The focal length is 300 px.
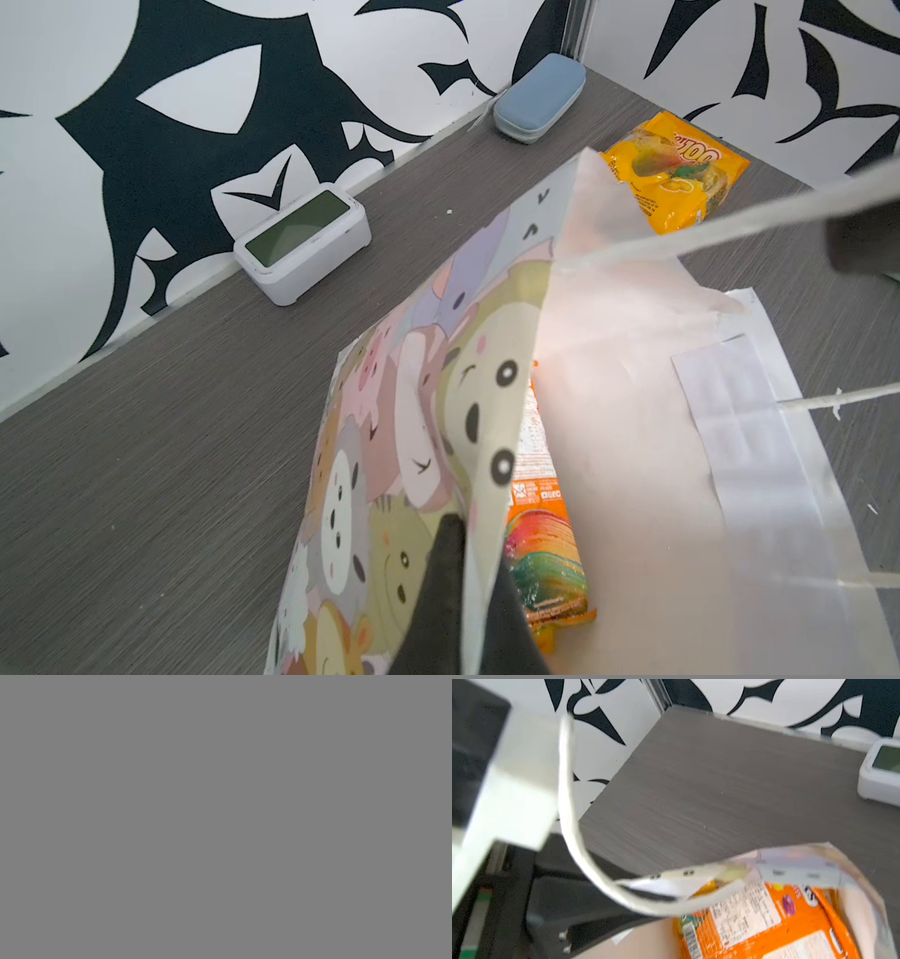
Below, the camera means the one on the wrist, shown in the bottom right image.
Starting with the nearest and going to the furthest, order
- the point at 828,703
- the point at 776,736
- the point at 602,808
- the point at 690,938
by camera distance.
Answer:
the point at 690,938 → the point at 828,703 → the point at 776,736 → the point at 602,808

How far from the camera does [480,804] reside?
8.7 centimetres

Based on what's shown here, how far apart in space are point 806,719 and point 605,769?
467 mm

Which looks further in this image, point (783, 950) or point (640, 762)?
point (640, 762)

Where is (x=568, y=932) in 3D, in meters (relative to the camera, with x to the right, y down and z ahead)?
(-0.058, 0.059, 0.166)

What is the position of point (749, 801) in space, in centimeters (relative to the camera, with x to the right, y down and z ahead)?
(12.9, -2.7, 50.7)

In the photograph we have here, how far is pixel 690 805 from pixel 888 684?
35.3 centimetres

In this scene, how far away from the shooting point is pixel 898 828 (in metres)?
0.38

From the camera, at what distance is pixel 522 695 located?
1.940 ft

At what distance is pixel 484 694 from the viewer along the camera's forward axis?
0.09m

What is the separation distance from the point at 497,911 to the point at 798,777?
18.46 inches

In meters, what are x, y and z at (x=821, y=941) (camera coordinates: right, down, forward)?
(0.131, 0.104, 0.248)

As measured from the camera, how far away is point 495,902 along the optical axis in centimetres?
13.6

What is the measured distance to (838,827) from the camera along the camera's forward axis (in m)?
0.42

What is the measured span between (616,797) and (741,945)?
1.488ft

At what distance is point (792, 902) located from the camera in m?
0.26

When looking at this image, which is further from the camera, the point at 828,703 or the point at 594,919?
the point at 828,703

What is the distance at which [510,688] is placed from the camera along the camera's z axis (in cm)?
57.4

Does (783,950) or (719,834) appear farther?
(719,834)

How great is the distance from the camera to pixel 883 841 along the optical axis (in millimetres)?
379

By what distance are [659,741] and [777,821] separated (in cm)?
34.9

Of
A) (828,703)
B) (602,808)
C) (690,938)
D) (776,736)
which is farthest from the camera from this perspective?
(602,808)

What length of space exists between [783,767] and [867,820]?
0.17m
